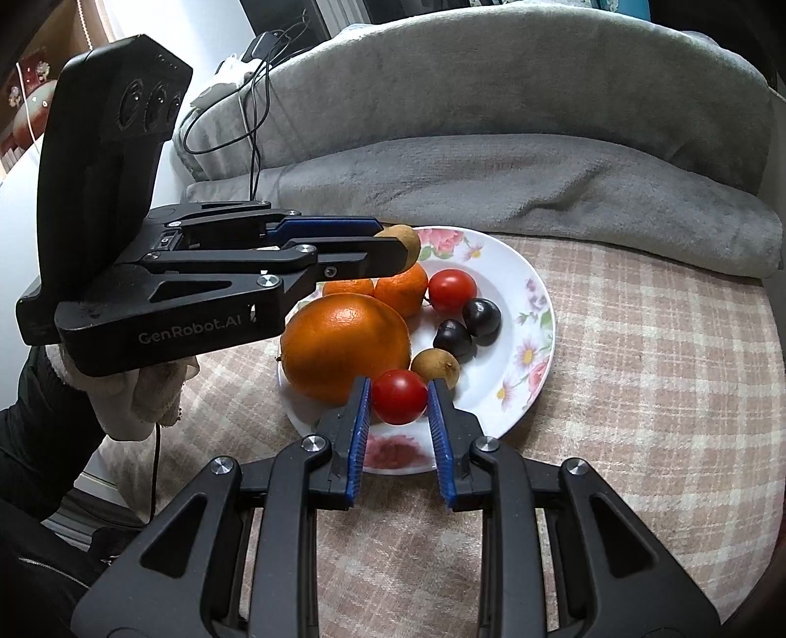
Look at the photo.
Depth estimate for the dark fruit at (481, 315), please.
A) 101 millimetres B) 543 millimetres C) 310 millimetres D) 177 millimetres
D
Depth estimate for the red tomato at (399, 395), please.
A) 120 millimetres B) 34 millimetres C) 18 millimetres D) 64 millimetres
A
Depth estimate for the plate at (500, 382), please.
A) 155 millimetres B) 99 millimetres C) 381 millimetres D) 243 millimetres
A
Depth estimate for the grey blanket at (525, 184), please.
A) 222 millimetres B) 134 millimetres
A
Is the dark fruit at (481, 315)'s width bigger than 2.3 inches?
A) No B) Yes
A
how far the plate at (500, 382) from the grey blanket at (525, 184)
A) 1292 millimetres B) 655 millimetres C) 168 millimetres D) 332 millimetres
C
